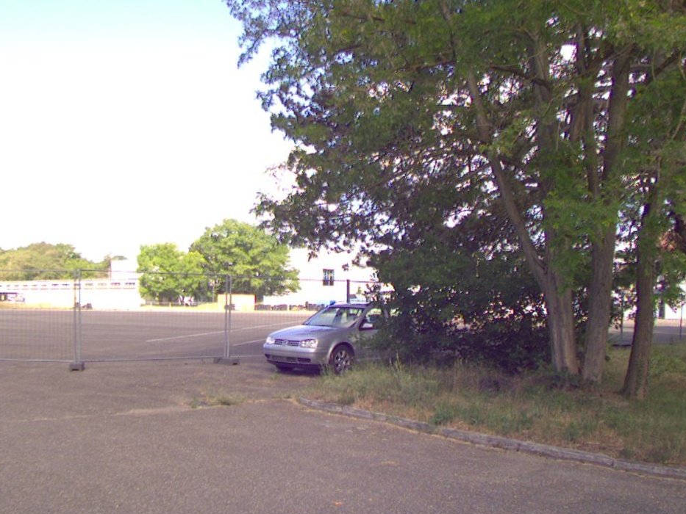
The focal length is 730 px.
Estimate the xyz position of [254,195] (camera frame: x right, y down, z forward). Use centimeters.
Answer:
(-139, -94, 1147)

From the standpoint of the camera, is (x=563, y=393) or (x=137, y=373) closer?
(x=563, y=393)

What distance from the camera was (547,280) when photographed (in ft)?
35.8

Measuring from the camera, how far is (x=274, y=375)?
13.6 meters

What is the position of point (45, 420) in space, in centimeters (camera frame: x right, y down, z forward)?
(-360, 191, 843)

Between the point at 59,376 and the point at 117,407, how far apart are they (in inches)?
140

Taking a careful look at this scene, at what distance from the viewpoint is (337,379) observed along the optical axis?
11.7 m

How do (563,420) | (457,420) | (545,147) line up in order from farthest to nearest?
(545,147) → (457,420) → (563,420)

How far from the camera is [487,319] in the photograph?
11.4 metres

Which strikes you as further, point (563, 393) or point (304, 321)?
point (304, 321)

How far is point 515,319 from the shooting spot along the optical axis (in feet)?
37.9

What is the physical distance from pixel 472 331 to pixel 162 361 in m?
7.37

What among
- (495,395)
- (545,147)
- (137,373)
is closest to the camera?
(545,147)

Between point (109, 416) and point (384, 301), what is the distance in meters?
5.28

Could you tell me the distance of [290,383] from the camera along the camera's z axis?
13.0 m

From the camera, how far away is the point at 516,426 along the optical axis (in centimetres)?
828

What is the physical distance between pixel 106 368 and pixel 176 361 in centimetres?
199

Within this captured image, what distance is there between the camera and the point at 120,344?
20994 millimetres

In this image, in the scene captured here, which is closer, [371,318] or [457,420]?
[457,420]

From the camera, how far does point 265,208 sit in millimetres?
12260

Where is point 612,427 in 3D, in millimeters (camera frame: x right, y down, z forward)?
(2897, 1795, 8233)

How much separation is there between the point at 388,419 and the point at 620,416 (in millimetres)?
2665

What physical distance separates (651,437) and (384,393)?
3440mm
